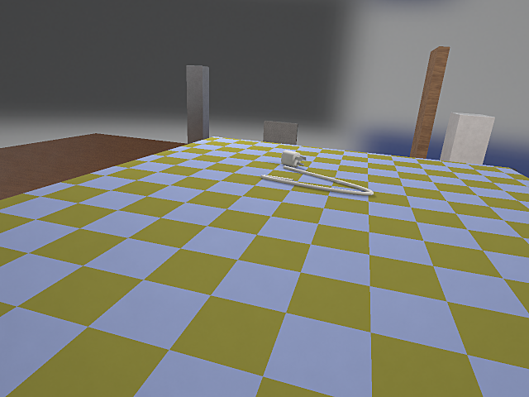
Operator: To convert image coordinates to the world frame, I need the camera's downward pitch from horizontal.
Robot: about 19°
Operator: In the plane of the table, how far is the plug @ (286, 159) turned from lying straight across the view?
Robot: about 45°
